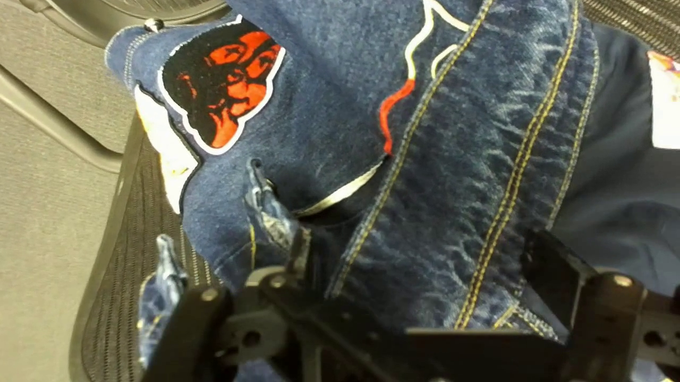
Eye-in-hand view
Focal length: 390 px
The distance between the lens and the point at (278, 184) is 24 cm.
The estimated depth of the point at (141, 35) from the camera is 34 cm.
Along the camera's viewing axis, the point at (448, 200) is 16 cm out.
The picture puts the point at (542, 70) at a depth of 16 cm.
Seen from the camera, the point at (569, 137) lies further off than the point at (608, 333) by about 8 cm.
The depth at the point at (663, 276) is 15 cm.
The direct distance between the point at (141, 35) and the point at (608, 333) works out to 39 cm.
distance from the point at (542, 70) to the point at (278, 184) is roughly 15 cm
